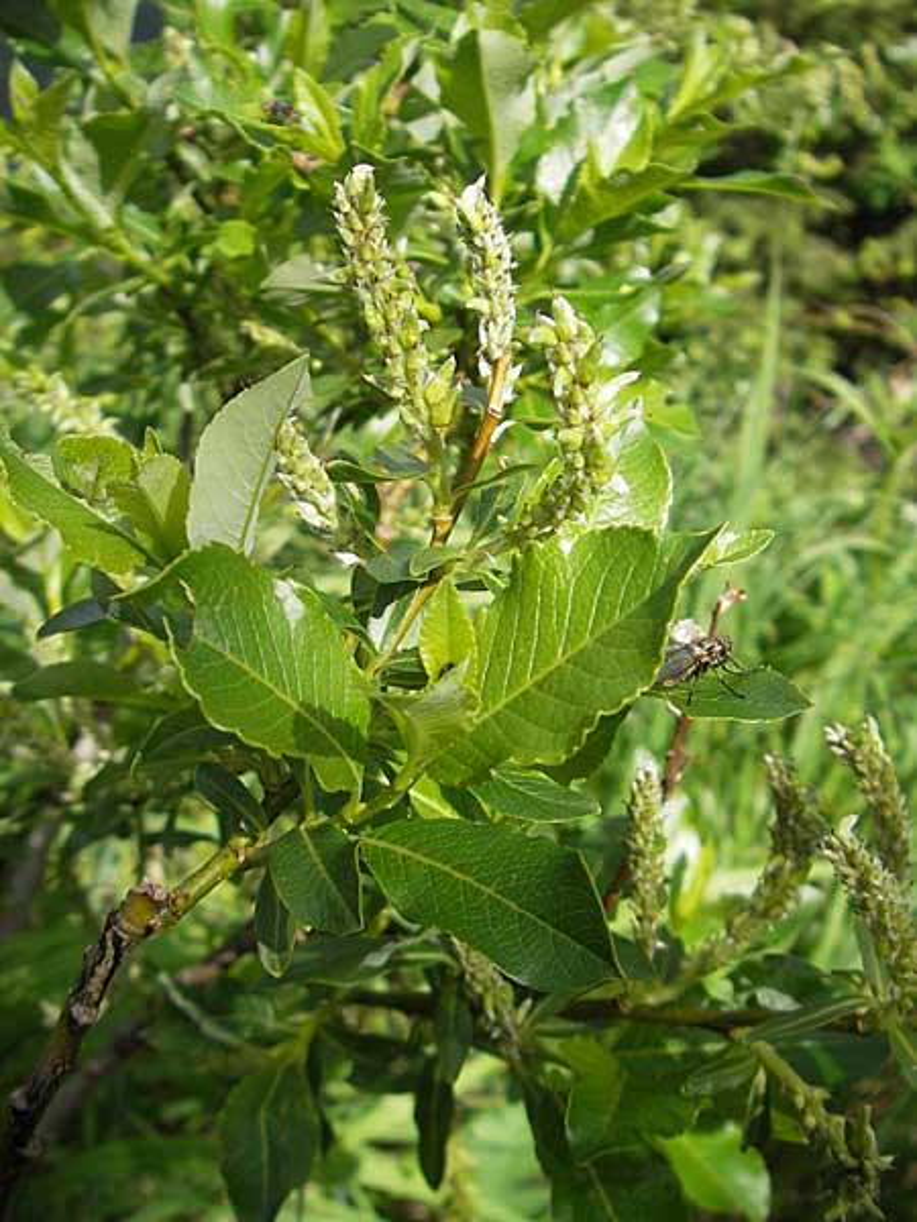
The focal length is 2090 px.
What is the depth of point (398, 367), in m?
0.226
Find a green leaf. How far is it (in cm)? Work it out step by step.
Pixel: (567, 646)
Edges: (457, 783), (655, 538)
Apparent size = √((655 − 457)² + (783 − 538)²) = 315 px
Physical size ≈ 3.4 cm
Depth = focal length × physical size / apparent size = 2090 × 3.4 / 315 = 22.6 cm
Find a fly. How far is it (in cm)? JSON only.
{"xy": [697, 656], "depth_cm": 24.2}
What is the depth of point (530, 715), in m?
0.229
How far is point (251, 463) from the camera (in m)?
0.231
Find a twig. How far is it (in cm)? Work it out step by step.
Pixel: (455, 512)
Edges: (378, 671), (508, 357)
Apparent size = √((508 − 378)² + (671 − 357)²) = 340 px
Physical size ≈ 3.9 cm
Depth = focal length × physical size / apparent size = 2090 × 3.9 / 340 = 24.0 cm
